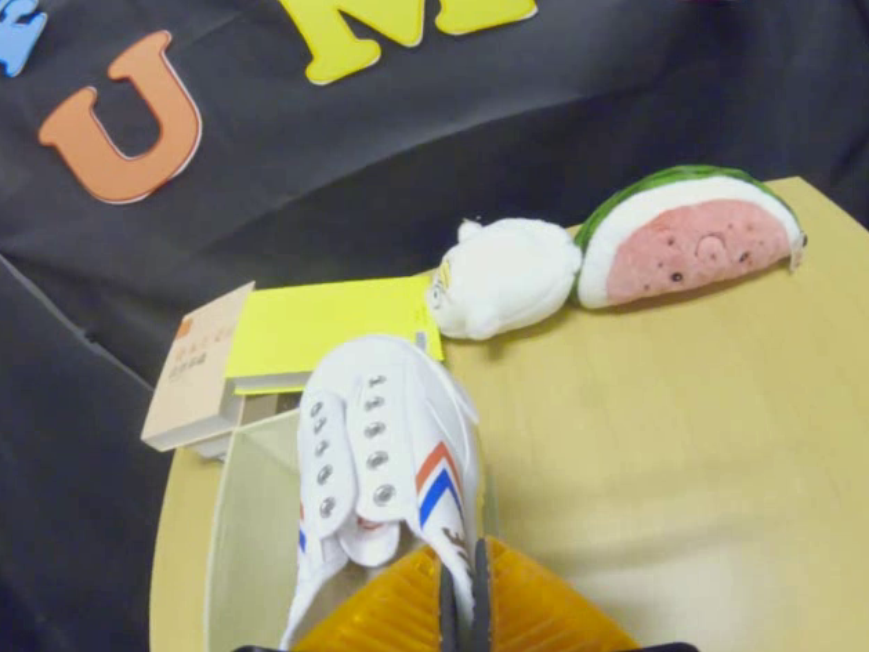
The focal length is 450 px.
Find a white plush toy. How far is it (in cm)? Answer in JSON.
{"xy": [506, 272], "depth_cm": 47.7}
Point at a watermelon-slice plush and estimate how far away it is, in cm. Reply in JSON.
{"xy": [691, 227], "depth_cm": 41.2}
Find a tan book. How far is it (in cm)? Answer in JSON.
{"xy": [194, 410], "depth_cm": 46.4}
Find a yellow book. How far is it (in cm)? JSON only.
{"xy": [297, 321], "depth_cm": 53.2}
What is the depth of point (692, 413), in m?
0.399
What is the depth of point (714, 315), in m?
0.461
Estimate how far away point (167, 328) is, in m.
0.761
